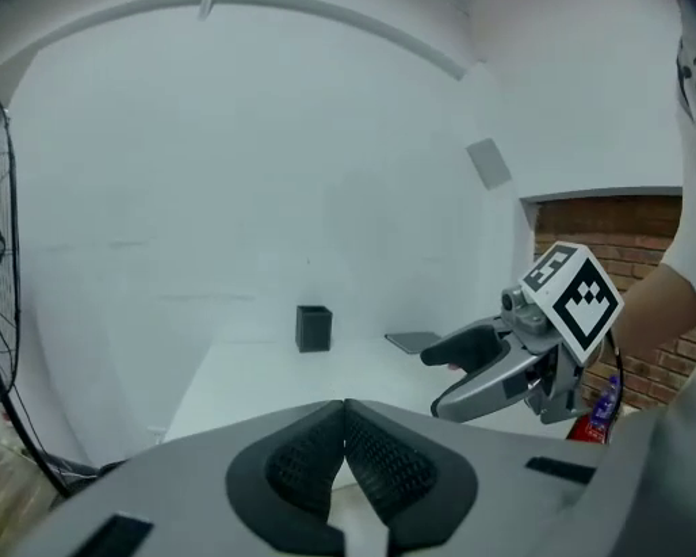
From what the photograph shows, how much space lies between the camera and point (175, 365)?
0.481 metres

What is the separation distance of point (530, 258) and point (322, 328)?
1134mm

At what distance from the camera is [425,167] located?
783 millimetres

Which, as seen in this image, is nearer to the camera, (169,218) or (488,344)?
(488,344)

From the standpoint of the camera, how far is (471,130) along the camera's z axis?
34.06 inches

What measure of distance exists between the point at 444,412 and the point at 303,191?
64.0cm

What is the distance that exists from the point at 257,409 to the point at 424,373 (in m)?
0.422

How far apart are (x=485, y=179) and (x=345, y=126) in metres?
0.777

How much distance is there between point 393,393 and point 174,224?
2.381 feet

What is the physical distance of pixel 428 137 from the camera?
78.7cm

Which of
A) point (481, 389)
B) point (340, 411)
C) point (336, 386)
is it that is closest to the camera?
point (340, 411)

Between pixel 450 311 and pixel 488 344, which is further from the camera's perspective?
pixel 450 311

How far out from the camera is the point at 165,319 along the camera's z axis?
47.4cm

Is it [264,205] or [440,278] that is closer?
[264,205]

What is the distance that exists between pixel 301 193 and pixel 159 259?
1.517 feet

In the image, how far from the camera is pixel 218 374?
37.8cm

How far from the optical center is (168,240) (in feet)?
1.543

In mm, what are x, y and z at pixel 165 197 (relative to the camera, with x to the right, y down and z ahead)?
(-515, -247, 458)

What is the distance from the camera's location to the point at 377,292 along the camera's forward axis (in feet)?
2.380

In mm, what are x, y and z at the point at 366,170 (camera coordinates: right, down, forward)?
(64, -379, 682)

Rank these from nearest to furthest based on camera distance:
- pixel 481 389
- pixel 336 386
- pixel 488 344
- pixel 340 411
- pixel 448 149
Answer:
pixel 340 411 → pixel 481 389 → pixel 488 344 → pixel 336 386 → pixel 448 149

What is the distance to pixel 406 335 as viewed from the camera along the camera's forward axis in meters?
0.757

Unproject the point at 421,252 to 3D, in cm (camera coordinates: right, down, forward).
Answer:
(29.2, -10.6, 79.3)
